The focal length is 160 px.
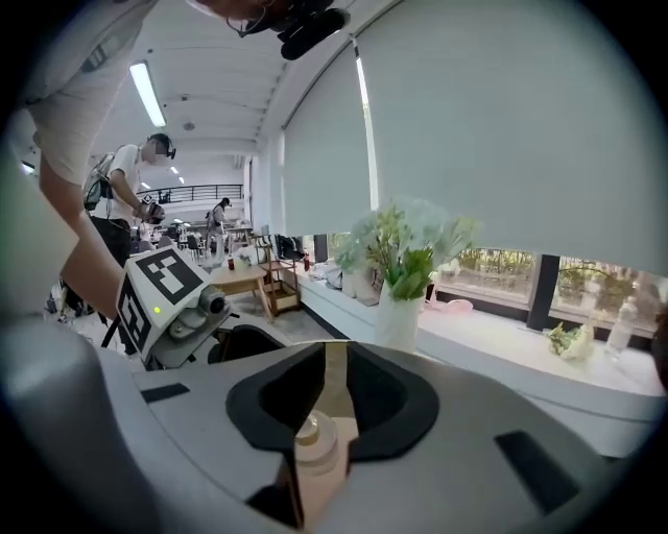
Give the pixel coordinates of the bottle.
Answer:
(314, 443)

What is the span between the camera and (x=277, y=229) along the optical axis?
2360 mm

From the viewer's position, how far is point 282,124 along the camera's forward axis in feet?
6.41

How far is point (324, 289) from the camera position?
1.08 meters

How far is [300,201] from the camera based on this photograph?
1.77 meters

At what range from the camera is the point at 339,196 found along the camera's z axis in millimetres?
1151

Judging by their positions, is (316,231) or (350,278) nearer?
(350,278)

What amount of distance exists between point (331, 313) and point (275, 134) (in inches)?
110.17

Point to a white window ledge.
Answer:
(501, 360)

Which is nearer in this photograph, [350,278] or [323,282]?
[350,278]

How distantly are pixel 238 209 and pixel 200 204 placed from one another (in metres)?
1.24

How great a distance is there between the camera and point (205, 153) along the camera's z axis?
7.464 ft

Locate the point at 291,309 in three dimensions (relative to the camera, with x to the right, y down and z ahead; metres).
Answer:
(-0.467, 0.461, 1.583)

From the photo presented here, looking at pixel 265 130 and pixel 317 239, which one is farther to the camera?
pixel 265 130

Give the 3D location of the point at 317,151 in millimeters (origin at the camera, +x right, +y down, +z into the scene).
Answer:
(-178, -1076, 1311)

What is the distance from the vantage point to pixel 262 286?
1.35m

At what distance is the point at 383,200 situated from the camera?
0.84m

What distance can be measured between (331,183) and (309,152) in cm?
60.9

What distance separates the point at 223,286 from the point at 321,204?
1113 millimetres
